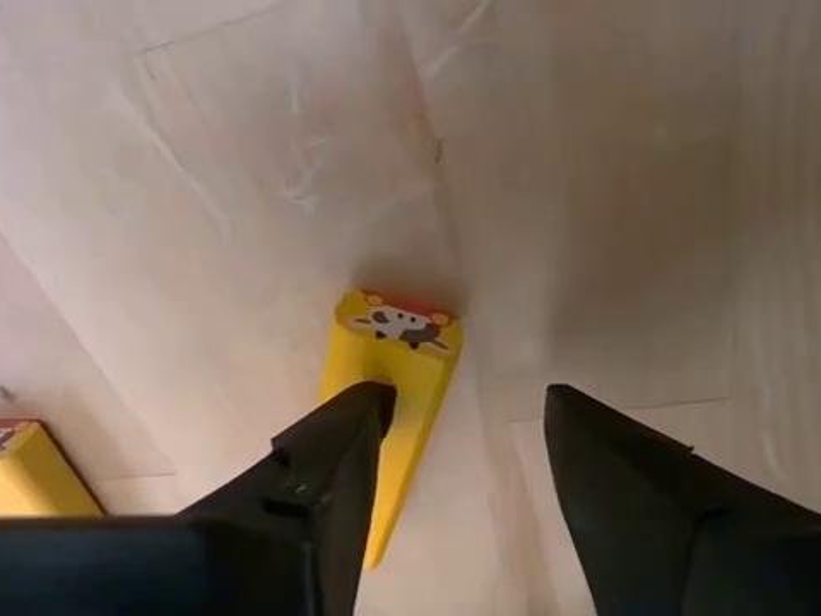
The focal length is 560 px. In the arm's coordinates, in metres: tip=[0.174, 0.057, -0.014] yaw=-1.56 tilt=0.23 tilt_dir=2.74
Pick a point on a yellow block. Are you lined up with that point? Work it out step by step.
Yellow block: at (401, 384)
Going straight down, the gripper lands at: (477, 387)
Offset right in the image ~ -0.014 m
Offset up in the image ~ 0.007 m
Image right, in the arm's axes = (cos(yaw), sin(yaw)) = (cos(-1.56), sin(-1.56)) = (0.011, -1.000)
Image up, in the arm's axes = (-sin(yaw), cos(yaw)) = (1.000, 0.011)
Move = offset right * image right + offset up * image up = -0.014 * (0.011, -1.000) + 0.007 * (1.000, 0.011) = (0.007, 0.014) m
New position = tip + move = (0.174, 0.057) + (0.007, 0.014) = (0.181, 0.071) m
Distance to move = sqrt(0.007**2 + 0.014**2) = 0.016 m
Lined up (within 0.02 m)? 0.016 < 0.02, so yes
